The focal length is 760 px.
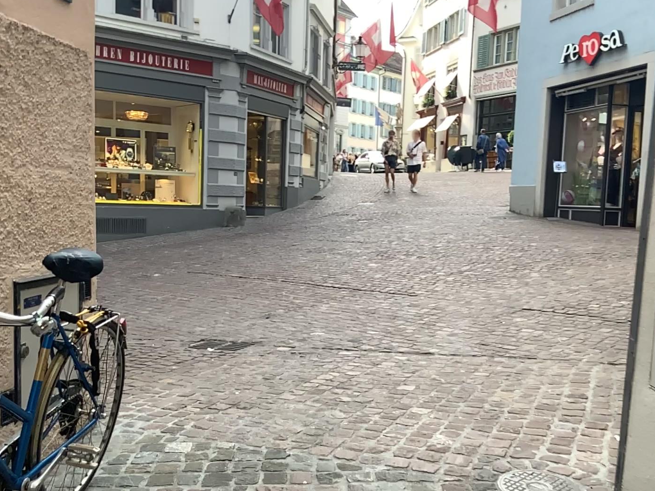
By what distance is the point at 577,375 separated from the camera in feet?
14.2

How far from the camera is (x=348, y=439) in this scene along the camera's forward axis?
10.9ft

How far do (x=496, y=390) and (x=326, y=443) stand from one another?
1.21m

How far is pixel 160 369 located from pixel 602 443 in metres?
2.44

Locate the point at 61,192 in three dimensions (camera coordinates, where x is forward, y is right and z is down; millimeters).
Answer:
(3087, -1084, -216)

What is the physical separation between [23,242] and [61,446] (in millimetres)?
781

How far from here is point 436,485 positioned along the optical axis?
2828mm

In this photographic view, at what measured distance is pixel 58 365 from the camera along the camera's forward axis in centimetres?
247

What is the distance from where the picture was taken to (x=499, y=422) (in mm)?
3559

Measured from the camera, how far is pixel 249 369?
4443mm

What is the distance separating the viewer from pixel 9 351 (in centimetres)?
265

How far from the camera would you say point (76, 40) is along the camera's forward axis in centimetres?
316

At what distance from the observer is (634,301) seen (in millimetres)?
2629

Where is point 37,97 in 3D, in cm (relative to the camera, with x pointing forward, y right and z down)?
(287, -110, -56)

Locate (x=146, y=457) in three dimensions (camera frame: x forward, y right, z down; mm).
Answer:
(3081, -744, 871)
